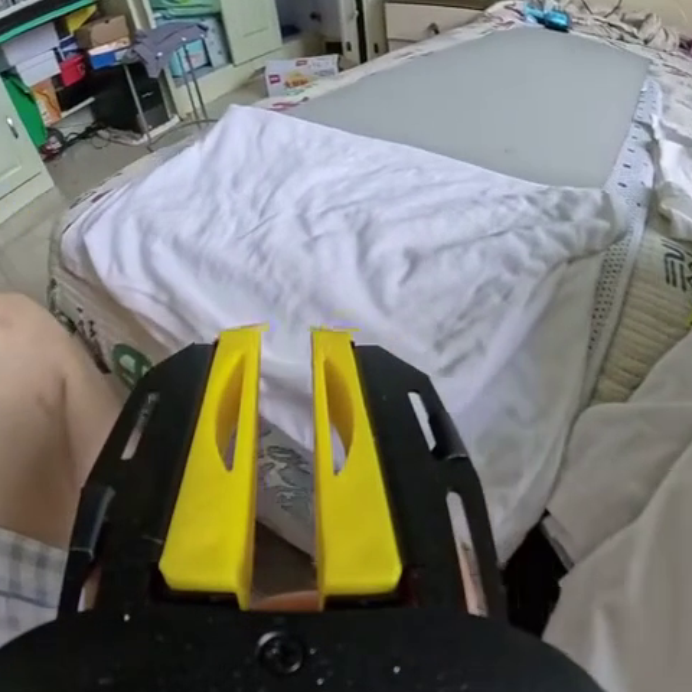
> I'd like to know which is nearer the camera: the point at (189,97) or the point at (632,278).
the point at (632,278)
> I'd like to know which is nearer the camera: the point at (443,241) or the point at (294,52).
the point at (443,241)
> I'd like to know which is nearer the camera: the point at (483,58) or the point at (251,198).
the point at (251,198)
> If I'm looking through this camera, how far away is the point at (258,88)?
79.6 inches
